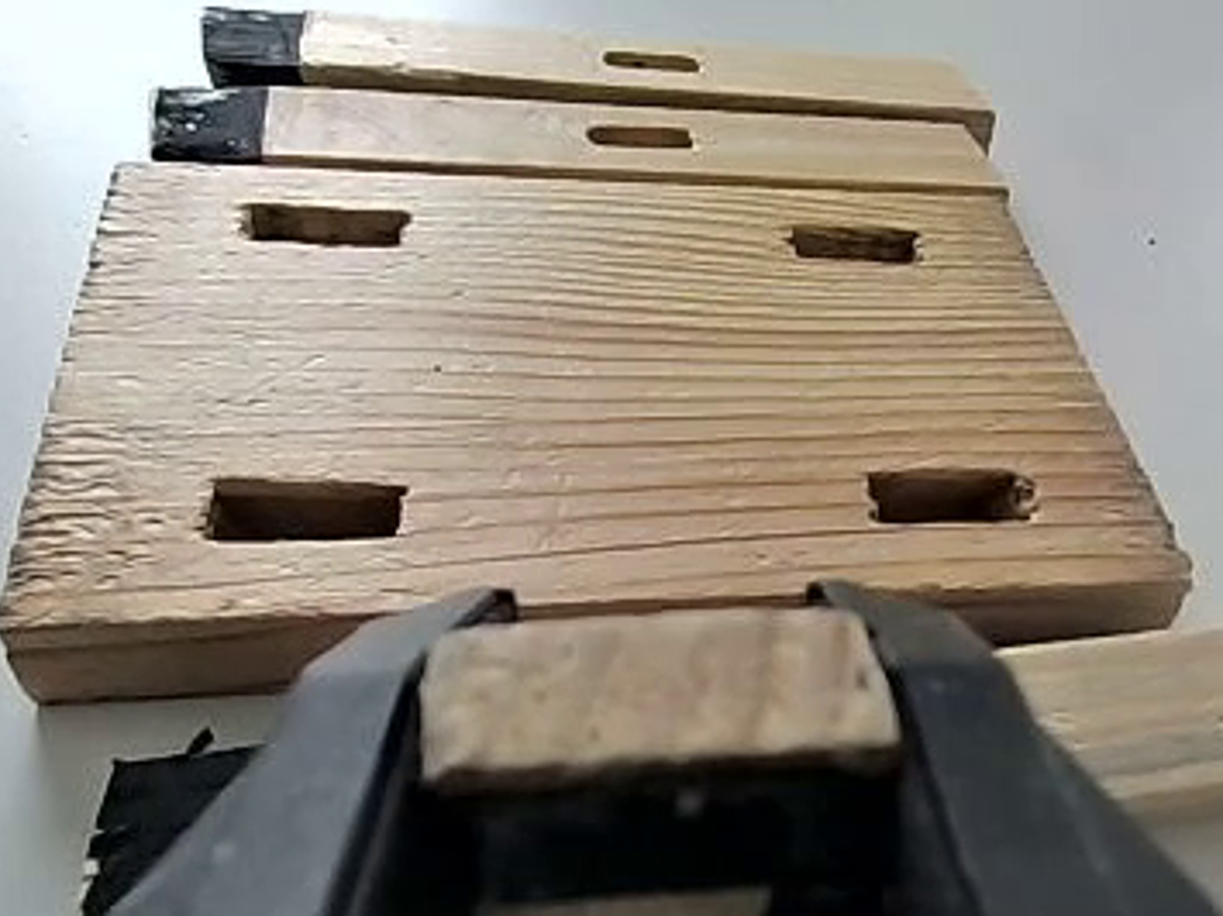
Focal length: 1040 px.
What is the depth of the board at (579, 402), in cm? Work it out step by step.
Real size ≈ 23.0 cm
Opposite edges: (41, 437), (1086, 371)
Apparent size = sqrt((1086 - 41)^2 + (437 - 371)^2) = 1047 px
Distance = focal length * real size / apparent size = 1040 * 23.0 / 1047 = 22.8 cm
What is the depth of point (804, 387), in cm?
24.2
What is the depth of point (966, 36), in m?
0.395
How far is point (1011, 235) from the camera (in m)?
0.287
